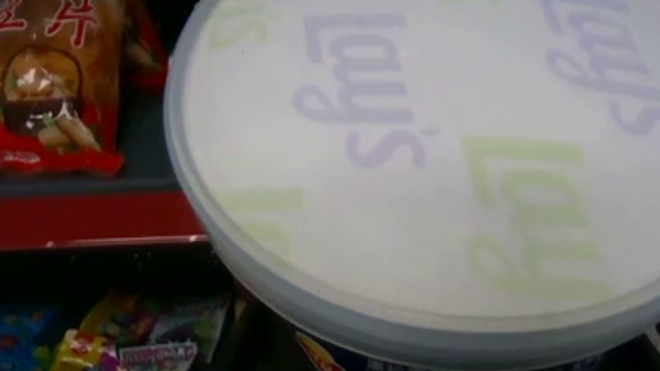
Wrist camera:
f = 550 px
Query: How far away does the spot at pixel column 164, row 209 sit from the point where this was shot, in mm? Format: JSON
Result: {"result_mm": 414}
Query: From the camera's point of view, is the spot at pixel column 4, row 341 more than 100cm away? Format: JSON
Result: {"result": false}
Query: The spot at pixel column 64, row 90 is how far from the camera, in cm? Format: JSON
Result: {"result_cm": 44.9}
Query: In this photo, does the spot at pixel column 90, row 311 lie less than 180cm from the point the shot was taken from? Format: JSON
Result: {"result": true}
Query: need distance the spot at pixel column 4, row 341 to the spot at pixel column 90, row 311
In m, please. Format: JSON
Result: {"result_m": 0.120}
